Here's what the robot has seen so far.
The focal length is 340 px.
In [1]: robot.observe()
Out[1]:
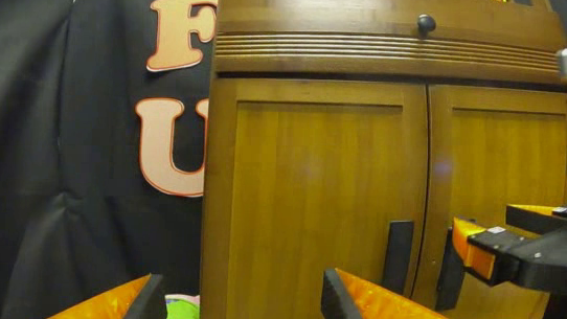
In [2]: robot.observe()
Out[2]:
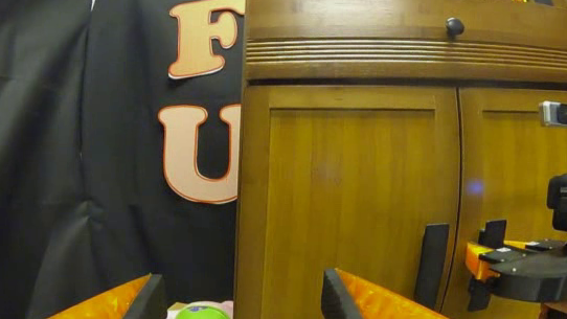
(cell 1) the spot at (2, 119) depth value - 67.1 centimeters
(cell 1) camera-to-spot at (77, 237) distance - 90.0 centimeters
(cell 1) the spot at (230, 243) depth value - 41.8 centimeters
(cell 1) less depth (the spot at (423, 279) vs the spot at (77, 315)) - The spot at (77, 315)
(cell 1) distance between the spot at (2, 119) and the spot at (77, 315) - 90.9 centimeters
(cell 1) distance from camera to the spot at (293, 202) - 41.7 centimeters
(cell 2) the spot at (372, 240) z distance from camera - 41.0 centimeters
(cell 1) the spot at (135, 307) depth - 11.5 centimeters
